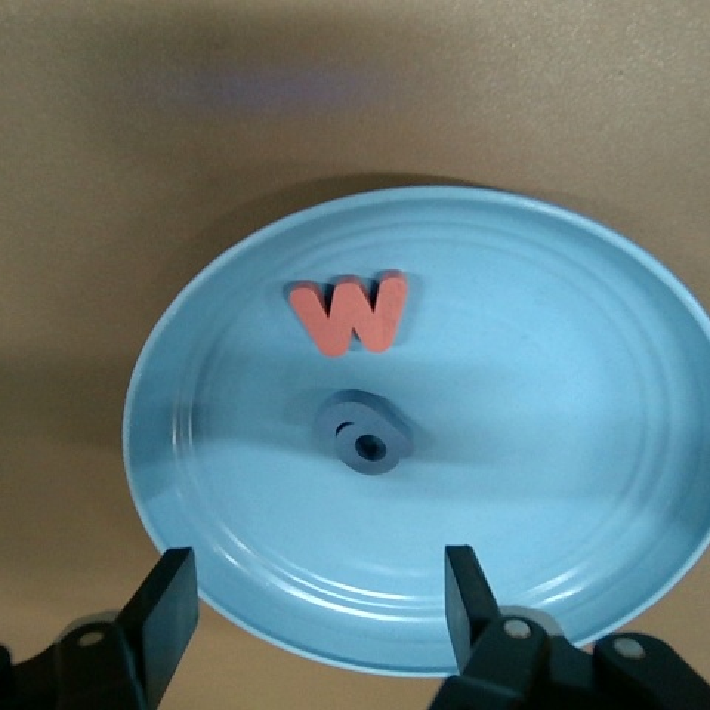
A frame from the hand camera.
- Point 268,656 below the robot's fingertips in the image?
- Yes.
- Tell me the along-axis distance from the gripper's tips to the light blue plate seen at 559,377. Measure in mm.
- The light blue plate seen at 559,377 is 31 millimeters ahead.
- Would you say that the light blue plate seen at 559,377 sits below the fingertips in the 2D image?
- No.
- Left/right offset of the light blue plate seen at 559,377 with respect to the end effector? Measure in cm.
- About 7.8 centimeters to the right.
